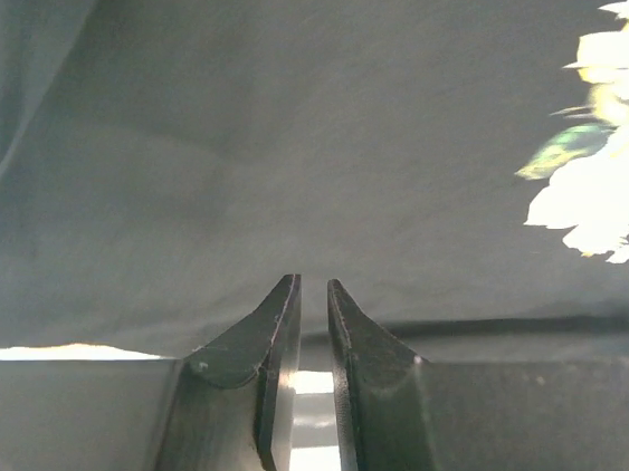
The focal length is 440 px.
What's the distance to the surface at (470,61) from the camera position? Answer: Roughly 0.169 metres.
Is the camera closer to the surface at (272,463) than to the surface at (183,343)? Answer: Yes.
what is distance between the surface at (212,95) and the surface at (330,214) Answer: Roughly 0.081 metres.
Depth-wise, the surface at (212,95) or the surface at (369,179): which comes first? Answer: The surface at (212,95).
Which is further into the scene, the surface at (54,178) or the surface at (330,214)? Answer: The surface at (330,214).
